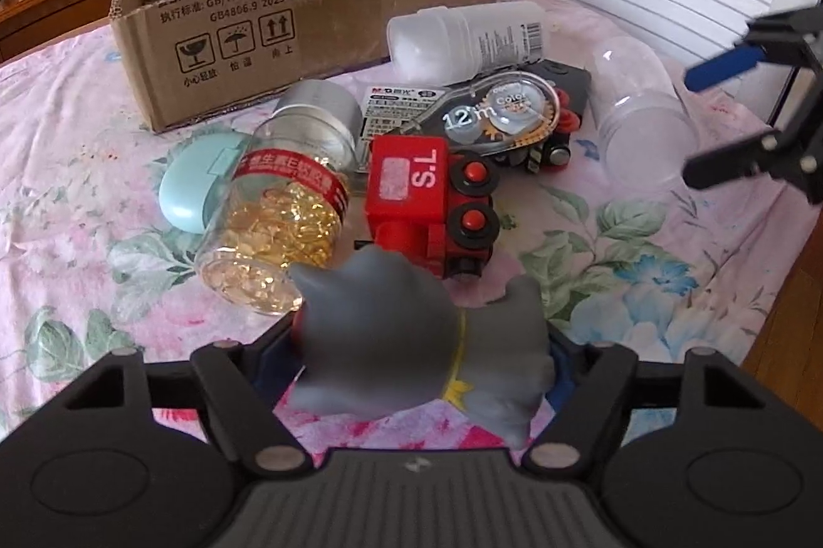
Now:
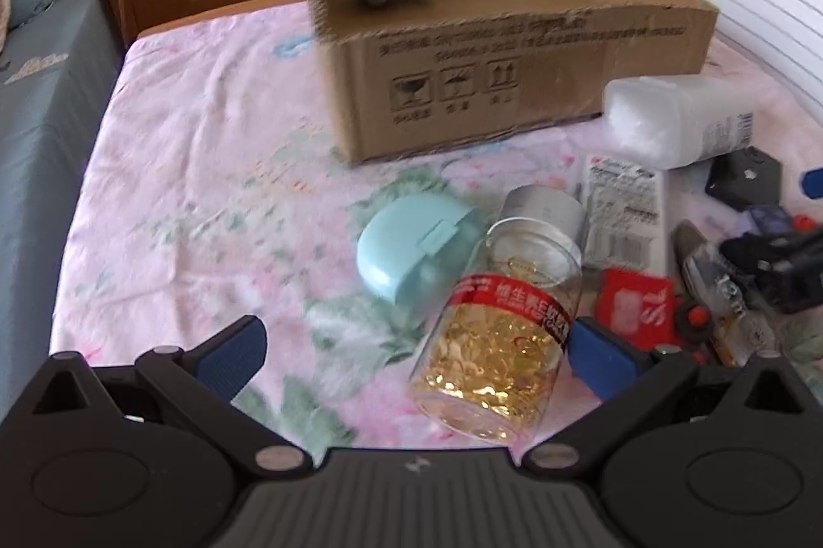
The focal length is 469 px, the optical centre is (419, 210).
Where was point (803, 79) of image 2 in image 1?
[637, 16]
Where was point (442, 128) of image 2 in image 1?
[231, 86]
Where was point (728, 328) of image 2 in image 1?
[521, 210]
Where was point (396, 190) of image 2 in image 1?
[190, 142]
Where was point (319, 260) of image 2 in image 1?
[123, 211]
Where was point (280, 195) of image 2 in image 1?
[96, 166]
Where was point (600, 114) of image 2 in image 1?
[389, 56]
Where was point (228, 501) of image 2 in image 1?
on the gripper
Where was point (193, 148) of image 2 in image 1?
[32, 146]
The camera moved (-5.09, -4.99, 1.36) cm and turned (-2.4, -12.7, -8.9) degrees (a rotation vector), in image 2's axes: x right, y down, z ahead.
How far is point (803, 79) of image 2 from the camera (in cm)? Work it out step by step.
Match in image 1: (637, 16)
Lens distortion: too large to triangulate
Estimated depth ≈ 39.8 cm
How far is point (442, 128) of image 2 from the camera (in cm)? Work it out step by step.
Match in image 1: (231, 86)
Lens distortion: too large to triangulate
Estimated depth ≈ 24.7 cm
